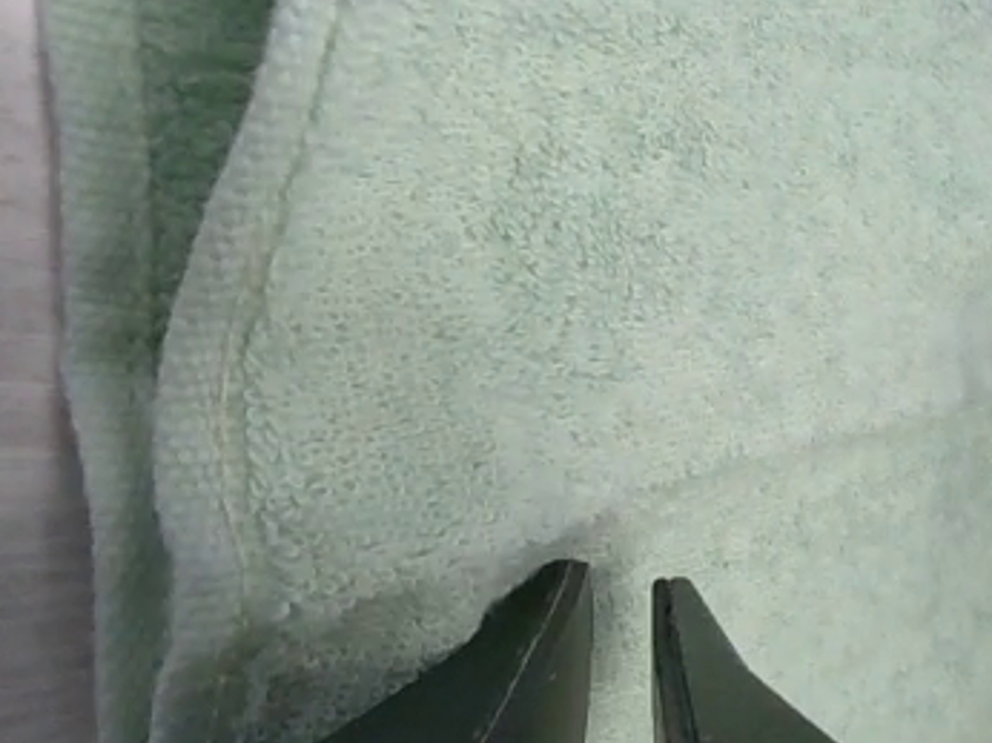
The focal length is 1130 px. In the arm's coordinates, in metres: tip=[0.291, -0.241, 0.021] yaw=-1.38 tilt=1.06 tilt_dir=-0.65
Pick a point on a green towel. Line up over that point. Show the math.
Green towel: at (686, 196)
Where the gripper would land: (567, 582)
Error right in the image ≈ 0.023 m
Error up in the image ≈ 0.051 m
Image right, in the arm's axes = (cos(yaw), sin(yaw)) = (cos(-1.38), sin(-1.38)) = (0.190, -0.982)
Image up, in the arm's axes = (-sin(yaw), cos(yaw)) = (0.982, 0.190)
Move = error right · image right + error up · image up = 0.023 · (0.190, -0.982) + 0.051 · (0.982, 0.190) = (0.054, -0.013) m
New position = tip + move = (0.291, -0.241) + (0.054, -0.013) = (0.345, -0.254) m
Length of the move = √(0.054² + (-0.013)²) = 0.056 m
Lined up before the move (within 0.02 m)? 0.056 ≥ 0.02, so no
